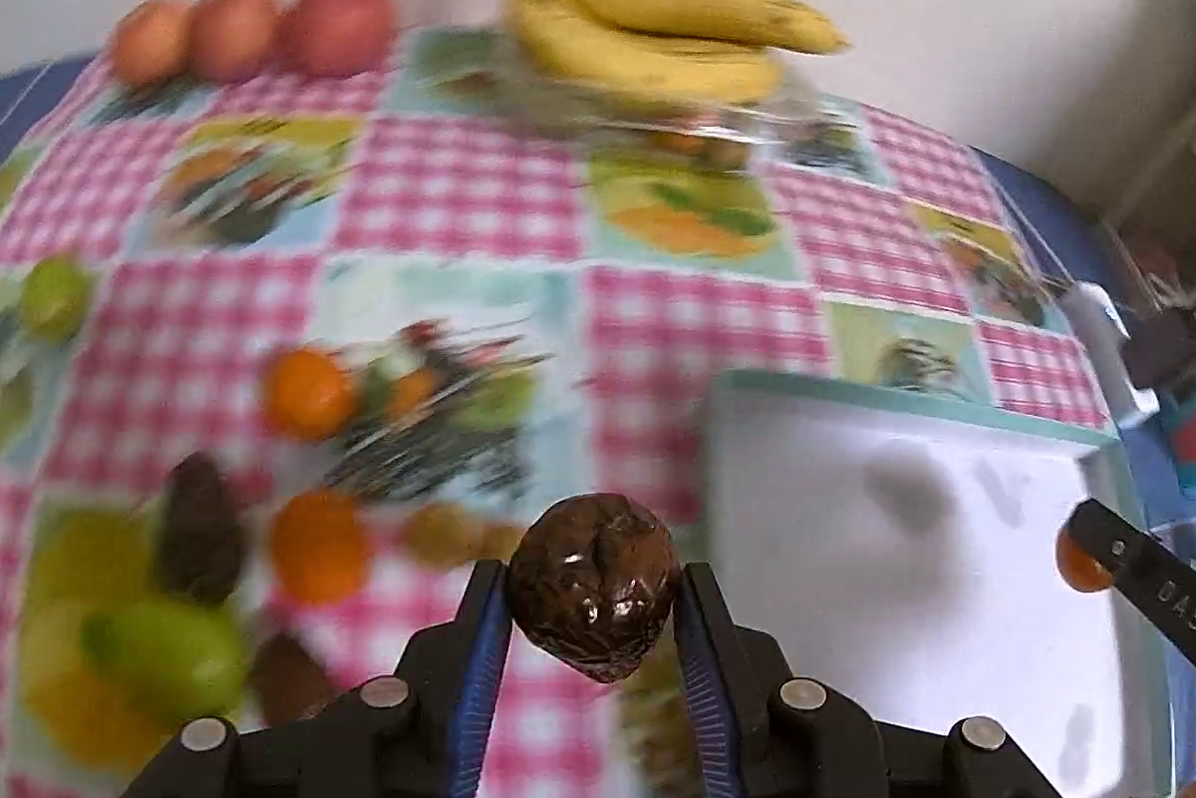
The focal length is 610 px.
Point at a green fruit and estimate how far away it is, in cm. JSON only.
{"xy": [178, 656], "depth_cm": 15.1}
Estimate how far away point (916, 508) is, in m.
0.263
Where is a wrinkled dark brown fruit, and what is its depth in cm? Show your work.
Pixel: (594, 576)
Edges: (551, 653), (638, 505)
Size in the image = sqrt((638 - 551)**2 + (653 - 505)**2) = 172 px
Real size ~ 3.2 cm
Distance = focal length * real size / size in the image = 610 * 3.2 / 172 = 11.3 cm
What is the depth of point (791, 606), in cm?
22.9
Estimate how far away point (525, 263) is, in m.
0.284
